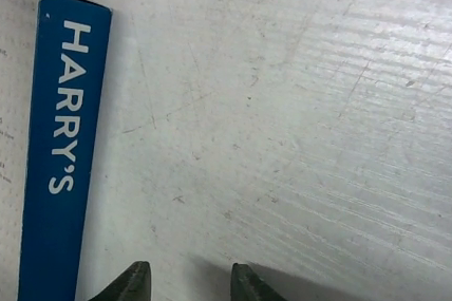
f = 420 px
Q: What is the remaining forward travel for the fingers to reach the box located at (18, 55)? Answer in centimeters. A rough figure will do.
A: 7
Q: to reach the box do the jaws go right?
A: no
